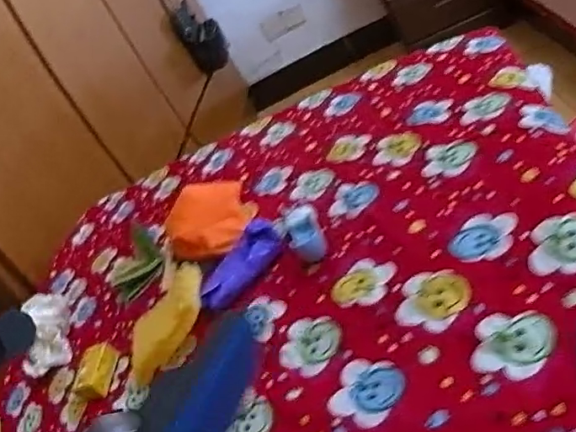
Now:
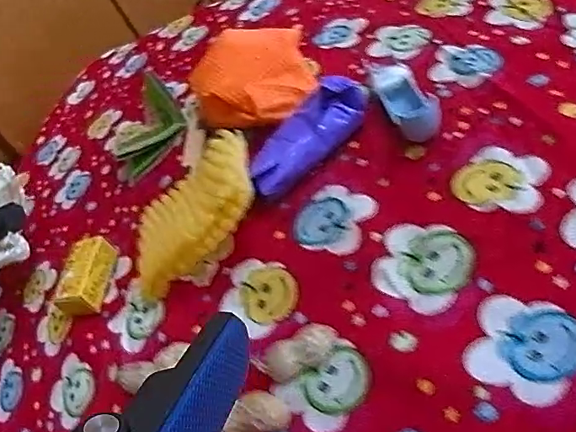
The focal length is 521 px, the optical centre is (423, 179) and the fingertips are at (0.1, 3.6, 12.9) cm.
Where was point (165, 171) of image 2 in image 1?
[150, 295]
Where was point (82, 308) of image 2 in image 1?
[93, 394]
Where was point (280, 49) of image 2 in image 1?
[226, 199]
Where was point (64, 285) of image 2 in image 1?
[79, 379]
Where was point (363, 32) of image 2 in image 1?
[288, 179]
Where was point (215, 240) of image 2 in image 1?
[179, 338]
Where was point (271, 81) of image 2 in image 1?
[219, 225]
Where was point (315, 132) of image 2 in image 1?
[245, 262]
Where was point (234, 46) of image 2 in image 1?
[194, 199]
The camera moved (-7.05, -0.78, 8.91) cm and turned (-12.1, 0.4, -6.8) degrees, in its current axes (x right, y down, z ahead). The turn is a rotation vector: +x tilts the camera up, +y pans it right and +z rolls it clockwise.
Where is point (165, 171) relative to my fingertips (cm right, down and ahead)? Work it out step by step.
Match in image 1: (150, 295)
Lens distortion: too large to triangulate
Depth by eye ~ 29.4 cm
Right of the camera ~ -15.9 cm
Down from the camera ~ -0.5 cm
From the fingertips = (right, down, depth) - fingertips = (-15.9, -0.5, 29.4) - (0.1, 3.6, 12.9) = (-16.0, -4.1, 16.5) cm
Between the fingers? no
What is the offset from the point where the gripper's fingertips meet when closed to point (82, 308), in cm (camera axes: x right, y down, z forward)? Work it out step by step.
Match in image 1: (93, 394)
Lens distortion: too large to triangulate
Depth by eye ~ 22.5 cm
Right of the camera ~ -17.9 cm
Down from the camera ~ 6.8 cm
From the fingertips = (right, down, depth) - fingertips = (-17.9, 6.8, 22.5) - (0.1, 3.6, 12.9) = (-18.0, 3.2, 9.6) cm
Between the fingers? no
